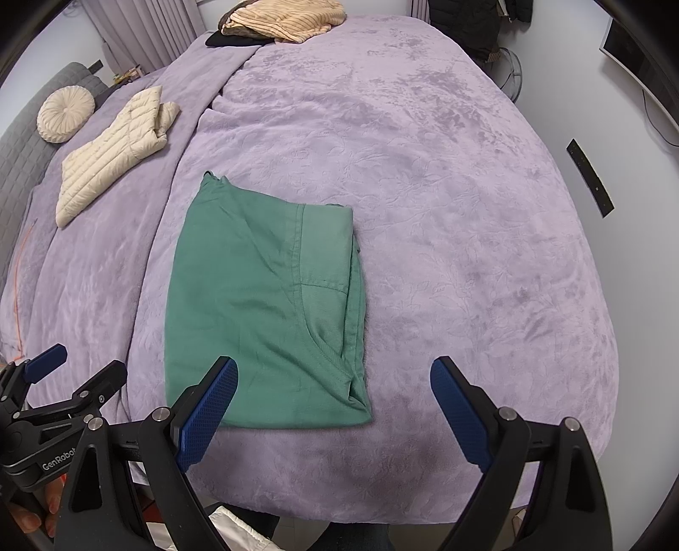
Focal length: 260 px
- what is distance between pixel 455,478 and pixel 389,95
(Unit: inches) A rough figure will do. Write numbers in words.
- twenty-seven inches
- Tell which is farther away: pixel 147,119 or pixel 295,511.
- pixel 147,119
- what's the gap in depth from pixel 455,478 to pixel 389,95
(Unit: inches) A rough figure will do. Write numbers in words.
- nine inches
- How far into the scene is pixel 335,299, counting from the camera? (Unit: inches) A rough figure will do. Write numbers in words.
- eleven inches
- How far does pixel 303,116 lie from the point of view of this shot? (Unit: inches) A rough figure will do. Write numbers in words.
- seventeen inches
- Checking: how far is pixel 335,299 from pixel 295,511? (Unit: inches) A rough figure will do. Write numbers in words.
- eleven inches
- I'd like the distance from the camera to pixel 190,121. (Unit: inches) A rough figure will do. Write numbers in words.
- nineteen inches
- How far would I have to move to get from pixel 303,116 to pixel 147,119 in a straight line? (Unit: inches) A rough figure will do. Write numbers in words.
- fourteen inches
